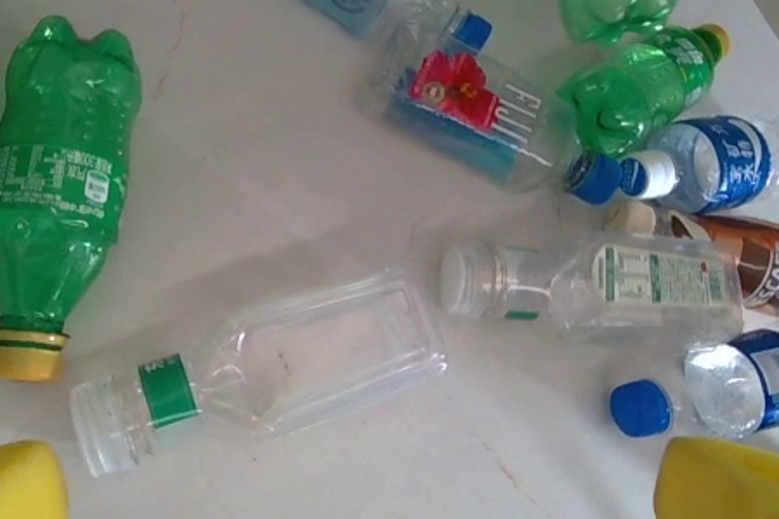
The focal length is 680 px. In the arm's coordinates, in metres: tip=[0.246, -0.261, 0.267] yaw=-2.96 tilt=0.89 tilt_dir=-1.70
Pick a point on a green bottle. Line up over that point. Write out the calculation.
Green bottle: at (56, 179)
Where the gripper would land: (165, 492)
Gap right in the image ~ -0.061 m
Gap up in the image ~ 0.120 m
Image right, in the arm's axes = (cos(yaw), sin(yaw)) = (cos(-2.96), sin(-2.96)) = (-0.984, -0.181)
Image up, in the arm's axes = (-sin(yaw), cos(yaw)) = (0.181, -0.984)
Move = gap right * image right + gap up * image up = -0.061 * (-0.984, -0.181) + 0.120 * (0.181, -0.984) = (0.082, -0.107) m
New position = tip + move = (0.246, -0.261) + (0.082, -0.107) = (0.328, -0.368) m
Distance to move = sqrt(0.082**2 + (-0.107)**2) = 0.135 m
Lined up before the move (within 0.02 m)? 0.135 >= 0.02, so no
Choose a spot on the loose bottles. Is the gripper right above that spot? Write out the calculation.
Loose bottles: at (660, 283)
Where the gripper would land: (165, 492)
Gap right in the image ~ 0.244 m
Gap up in the image ~ 0.103 m
Image right, in the arm's axes = (cos(yaw), sin(yaw)) = (cos(-2.96), sin(-2.96)) = (-0.984, -0.181)
Image up, in the arm's axes = (-sin(yaw), cos(yaw)) = (0.181, -0.984)
Move = gap right * image right + gap up * image up = 0.244 * (-0.984, -0.181) + 0.103 * (0.181, -0.984) = (-0.221, -0.146) m
New position = tip + move = (0.246, -0.261) + (-0.221, -0.146) = (0.025, -0.407) m
Distance to move = sqrt((-0.221)**2 + (-0.146)**2) = 0.265 m
Lined up (within 0.02 m)? 0.265 >= 0.02, so no
